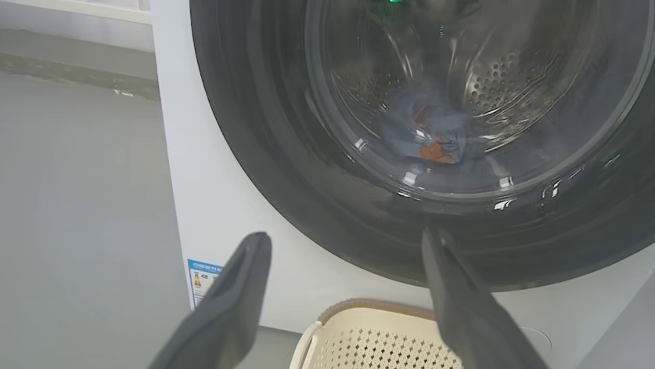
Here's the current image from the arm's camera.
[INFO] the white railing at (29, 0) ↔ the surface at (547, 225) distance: 167.6 cm
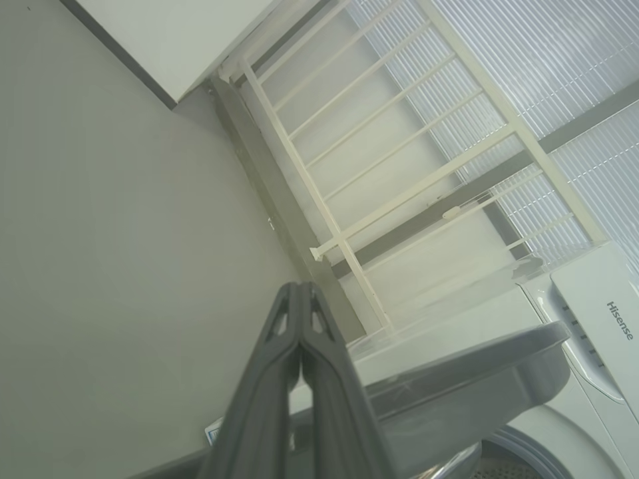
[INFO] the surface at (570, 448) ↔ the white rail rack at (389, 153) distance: 118.2 cm
